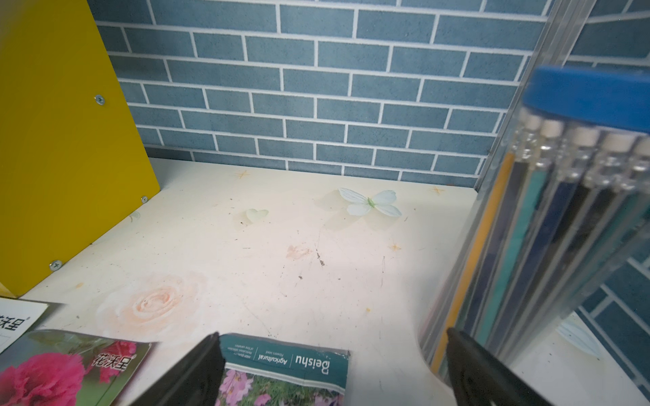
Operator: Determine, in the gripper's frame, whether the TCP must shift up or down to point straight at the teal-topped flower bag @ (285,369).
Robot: To aim directly at the teal-topped flower bag @ (285,369), the end effector must shift, in its own frame, down.
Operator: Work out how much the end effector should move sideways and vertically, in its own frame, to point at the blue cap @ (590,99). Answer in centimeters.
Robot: To center the blue cap @ (590,99) on the tool axis, the gripper moves 9.3 cm right and 8.5 cm up.
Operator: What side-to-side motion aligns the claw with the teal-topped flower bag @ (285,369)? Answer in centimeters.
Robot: For the teal-topped flower bag @ (285,369): 3.6 cm left.
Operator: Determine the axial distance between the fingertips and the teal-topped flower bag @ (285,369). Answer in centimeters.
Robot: I'd say 4.9 cm.
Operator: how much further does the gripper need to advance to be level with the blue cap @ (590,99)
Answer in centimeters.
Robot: Roughly 2.8 cm ahead of the tips.
